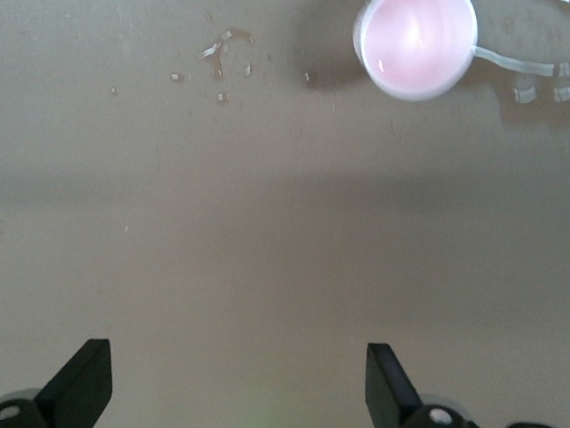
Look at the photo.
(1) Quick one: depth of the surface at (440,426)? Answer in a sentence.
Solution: Seen from the camera, the surface at (440,426) lies at a depth of 10.5 centimeters.
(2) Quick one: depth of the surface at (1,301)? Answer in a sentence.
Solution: Seen from the camera, the surface at (1,301) lies at a depth of 45.6 centimeters.
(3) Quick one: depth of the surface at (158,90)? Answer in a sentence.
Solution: Seen from the camera, the surface at (158,90) lies at a depth of 37.4 centimeters.
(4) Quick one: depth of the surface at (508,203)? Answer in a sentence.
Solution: Seen from the camera, the surface at (508,203) lies at a depth of 43.3 centimeters.
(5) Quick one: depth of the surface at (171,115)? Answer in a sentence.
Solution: Seen from the camera, the surface at (171,115) lies at a depth of 38.3 centimeters.
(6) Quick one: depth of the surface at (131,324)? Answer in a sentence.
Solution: Seen from the camera, the surface at (131,324) lies at a depth of 47.4 centimeters.
